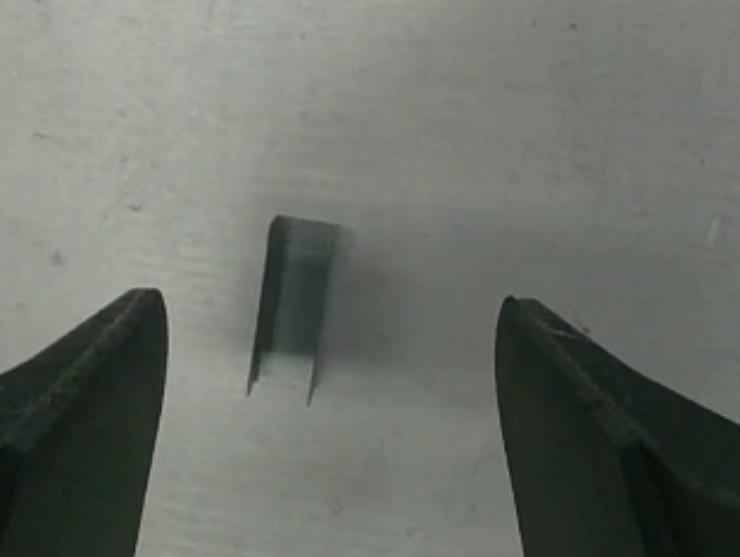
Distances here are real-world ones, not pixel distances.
The distance from the spot at <660, 453> to the spot at <674, 343> is 0.105 m.
The z-distance from the camera to the spot at <638, 27> is 0.168 m.
The distance between the lens and the spot at <674, 343> is 0.185 m.
